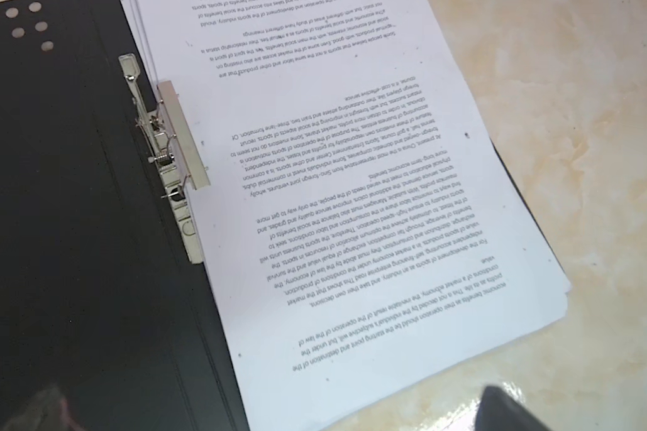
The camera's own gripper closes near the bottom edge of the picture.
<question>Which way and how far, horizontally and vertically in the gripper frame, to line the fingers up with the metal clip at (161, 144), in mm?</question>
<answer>It's 66 mm left and 23 mm down in the gripper's frame.</answer>
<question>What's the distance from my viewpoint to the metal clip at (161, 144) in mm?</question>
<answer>Around 276 mm.</answer>
